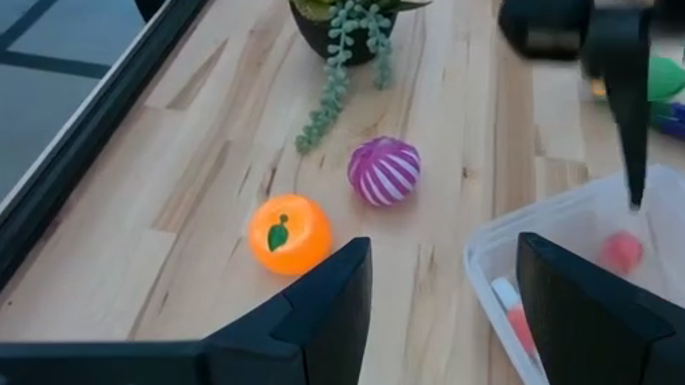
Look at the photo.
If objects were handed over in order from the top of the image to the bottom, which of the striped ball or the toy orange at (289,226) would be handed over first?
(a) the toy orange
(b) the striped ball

b

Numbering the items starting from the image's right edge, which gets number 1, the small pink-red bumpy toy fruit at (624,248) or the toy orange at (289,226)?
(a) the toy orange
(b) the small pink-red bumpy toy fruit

b

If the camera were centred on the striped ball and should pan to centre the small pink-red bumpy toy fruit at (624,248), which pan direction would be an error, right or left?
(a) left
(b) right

a

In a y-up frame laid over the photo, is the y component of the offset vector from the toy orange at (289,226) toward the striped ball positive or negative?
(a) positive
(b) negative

a

